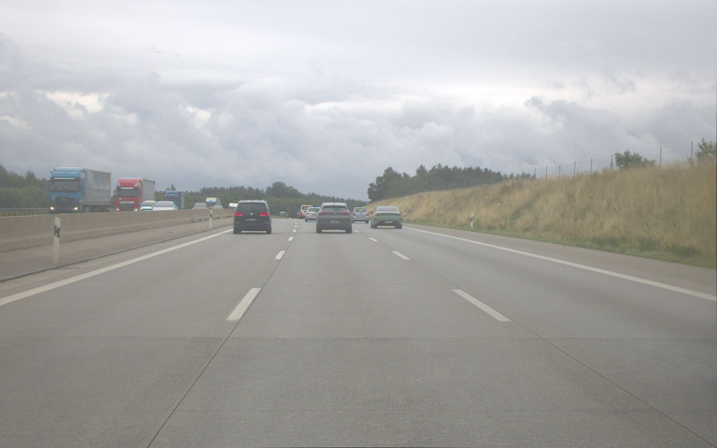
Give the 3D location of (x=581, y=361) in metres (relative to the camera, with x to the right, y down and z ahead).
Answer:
(2.17, 1.36, 12.32)

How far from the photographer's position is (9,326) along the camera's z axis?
50.7 ft

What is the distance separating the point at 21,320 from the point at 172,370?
5.16m

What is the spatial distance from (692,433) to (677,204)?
47.0 m

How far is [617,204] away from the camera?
6373cm

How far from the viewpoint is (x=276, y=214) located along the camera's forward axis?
202 ft

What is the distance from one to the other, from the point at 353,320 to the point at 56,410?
7541 mm

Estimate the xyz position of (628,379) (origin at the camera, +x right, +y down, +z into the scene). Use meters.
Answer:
(2.38, 1.39, 11.18)

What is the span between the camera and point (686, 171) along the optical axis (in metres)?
59.5

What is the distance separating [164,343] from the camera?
13.7m

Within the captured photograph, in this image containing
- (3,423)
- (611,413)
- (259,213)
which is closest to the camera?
(3,423)

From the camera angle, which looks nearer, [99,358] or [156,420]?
[156,420]

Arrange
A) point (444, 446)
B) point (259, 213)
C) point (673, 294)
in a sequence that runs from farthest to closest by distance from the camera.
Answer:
point (259, 213)
point (673, 294)
point (444, 446)

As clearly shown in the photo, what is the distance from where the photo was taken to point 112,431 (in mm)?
8513

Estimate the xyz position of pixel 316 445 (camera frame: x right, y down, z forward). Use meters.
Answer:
(-0.25, 1.42, 8.11)

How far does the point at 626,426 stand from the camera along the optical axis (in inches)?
342

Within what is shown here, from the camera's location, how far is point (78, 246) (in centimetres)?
3725

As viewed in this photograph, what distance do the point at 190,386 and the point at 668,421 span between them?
12.8 ft

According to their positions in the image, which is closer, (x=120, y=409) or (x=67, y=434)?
(x=67, y=434)

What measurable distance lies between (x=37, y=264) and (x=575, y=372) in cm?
1919

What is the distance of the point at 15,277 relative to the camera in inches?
967

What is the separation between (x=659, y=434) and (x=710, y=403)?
1.58m

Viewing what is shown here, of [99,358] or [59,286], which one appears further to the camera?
[59,286]
